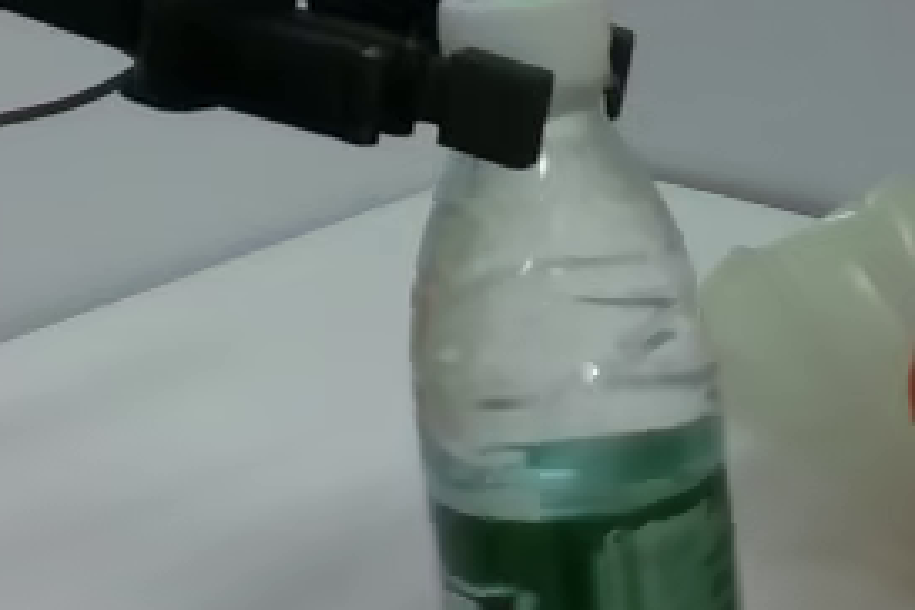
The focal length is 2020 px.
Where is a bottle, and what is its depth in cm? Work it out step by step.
Position in the image: (571, 423)
Endpoints: (427, 467), (719, 428)
Span in the image = √((719 - 427)² + (467 - 428)²) = 295 px
True span ≈ 5.7 cm
Depth = focal length × true span / span in the image = 2020 × 5.7 / 295 = 39.0 cm
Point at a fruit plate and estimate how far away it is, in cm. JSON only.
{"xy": [816, 316], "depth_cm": 59.8}
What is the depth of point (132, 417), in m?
0.766
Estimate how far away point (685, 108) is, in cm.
88.0
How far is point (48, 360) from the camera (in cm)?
86.2
